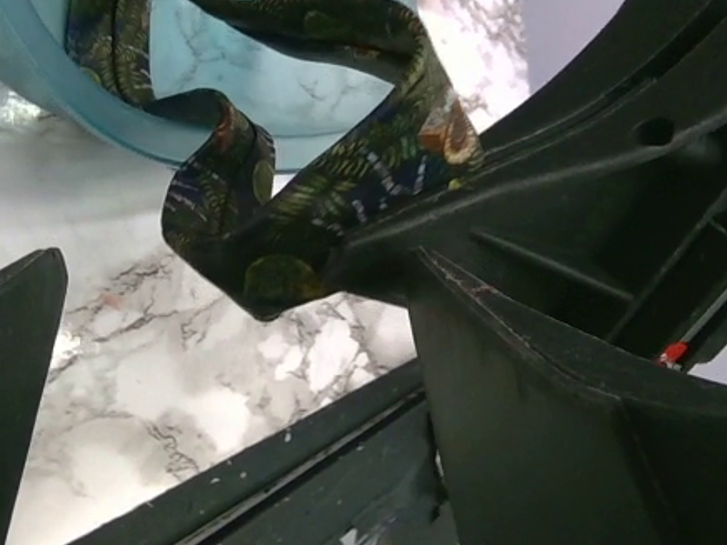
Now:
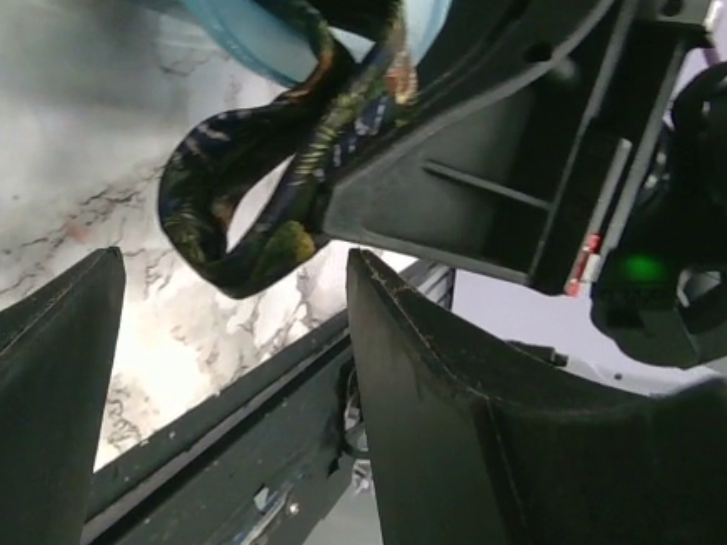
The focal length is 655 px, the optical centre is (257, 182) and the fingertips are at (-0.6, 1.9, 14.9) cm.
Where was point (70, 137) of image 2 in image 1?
[97, 229]
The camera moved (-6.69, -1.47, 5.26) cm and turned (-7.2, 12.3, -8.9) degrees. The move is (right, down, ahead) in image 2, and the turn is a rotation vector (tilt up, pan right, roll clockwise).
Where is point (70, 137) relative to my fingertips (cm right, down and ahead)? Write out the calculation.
Same point in image 1: (97, 229)
Lens distortion: small
With the camera's turn undone = (97, 229) rotated by (7.2, -12.3, 8.9) degrees = (-62, 108)
Shift in x = -62 − 70 = -132 px
Pixels from centre = -62 − 257 = -319 px
Depth = (focal length × move right − pixels from centre × move ahead) ÷ shift = (655 × (-6.69) − (-319) × 5.26) ÷ (-132) = (-4381.95 − (-1677.94)) ÷ (-132) = -2704.01 ÷ (-132) = 20.5 cm
Right of the camera = (x − centre x) × depth ÷ focal length = (70 − 257) × 20.5 ÷ 655 = -5.9 cm
Down from the camera = (y − centre y) × depth ÷ focal length = (137 − 182) × 20.5 ÷ 655 = -1.4 cm
Offset = (right, down, depth) − fingertips = (-5.9, -1.4, 20.5) − (-0.6, 1.9, 14.9) = (-5.3, -3.3, 5.6) cm
Between the fingers? no
